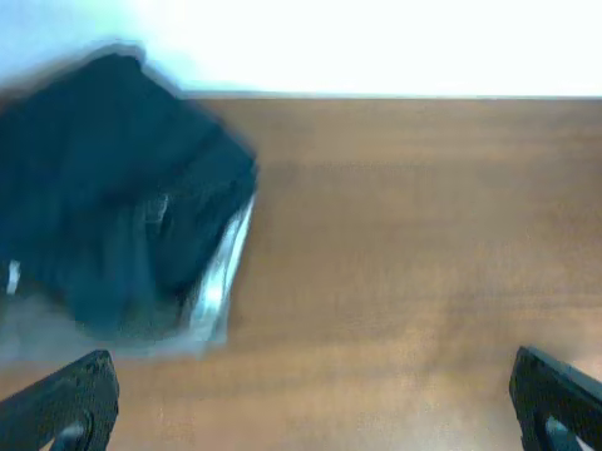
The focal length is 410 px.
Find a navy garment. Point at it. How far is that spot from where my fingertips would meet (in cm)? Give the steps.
Where the fingertips would meet: pixel (313, 370), depth: about 9.5 cm
Navy garment: pixel (103, 176), depth: about 39.4 cm
Forward = object depth - fingertip depth = 39.4 - 9.5 = 29.9 cm
Right of the fingertips: about -20.8 cm
Down from the fingertips: about -8.3 cm
Distance = sqrt(forward^2 + right^2 + down^2) = sqrt(29.9^2 + (-20.8)^2 + (-8.3)^2) = 37.4 cm
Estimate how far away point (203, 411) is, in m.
0.46
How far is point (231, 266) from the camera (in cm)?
51.5
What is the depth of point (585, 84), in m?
0.77
